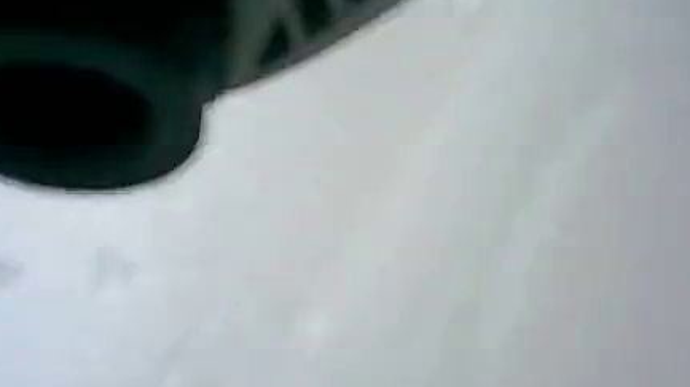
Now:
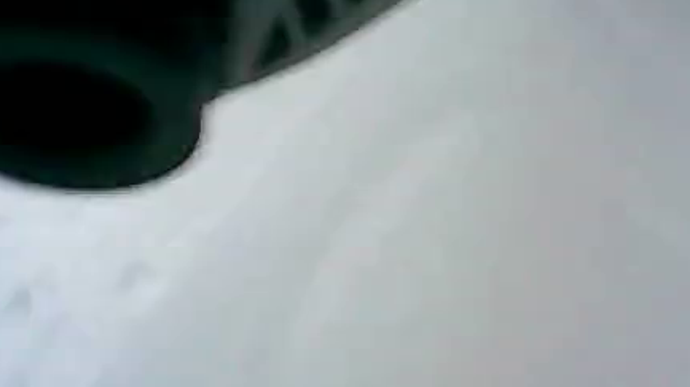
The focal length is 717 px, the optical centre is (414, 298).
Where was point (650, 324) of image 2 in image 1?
[610, 275]
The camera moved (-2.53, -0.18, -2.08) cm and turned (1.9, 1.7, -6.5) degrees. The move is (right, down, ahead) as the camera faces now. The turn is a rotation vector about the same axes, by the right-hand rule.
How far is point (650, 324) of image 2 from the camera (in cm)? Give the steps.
In image 1: (610, 275)
Lens distortion: small
Without the rotation = (610, 275) rotated by (-1.9, -1.7, 6.5) degrees = (587, 320)
Parallax in x = 587 − 650 = -63 px
Pixels from centre = 587 − 414 = 173 px
Depth = (focal length × move right − pixels from centre × move ahead) / parallax = (717 × (-2.53) − 173 × (-2.08)) / (-63) = (-1814.01 − (-359.84)) / (-63) = -1454.17 / (-63) = 23.1 cm
